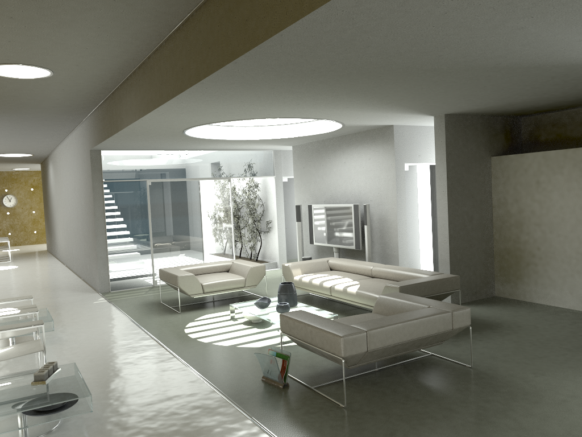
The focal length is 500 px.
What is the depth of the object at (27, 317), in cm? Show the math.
Edges: (18, 317), (37, 317)
Physical span: about 24.3 cm
Span in the image = 37 - 18 = 19 px
Depth = focal length * physical span / span in the image = 500 * 24.3 / 19 = 639.5 cm
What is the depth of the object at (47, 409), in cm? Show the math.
Edges: (23, 413), (78, 400)
Physical span: about 43.2 cm
Span in the image = sqrt((78 - 23)^2 + (413 - 400)^2) = 57 px
Depth = focal length * physical span / span in the image = 500 * 43.2 / 57 = 378.9 cm
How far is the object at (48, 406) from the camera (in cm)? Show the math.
Edges: (34, 410), (67, 403)
Physical span: about 25.4 cm
Span in the image = sqrt((67 - 34)^2 + (410 - 403)^2) = 34 px
Depth = focal length * physical span / span in the image = 500 * 25.4 / 34 = 373.5 cm
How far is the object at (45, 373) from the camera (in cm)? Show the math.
Edges: (31, 384), (57, 363)
Physical span: about 28.0 cm
Span in the image = sqrt((57 - 31)^2 + (384 - 363)^2) = 33 px
Depth = focal length * physical span / span in the image = 500 * 28.0 / 33 = 424.2 cm
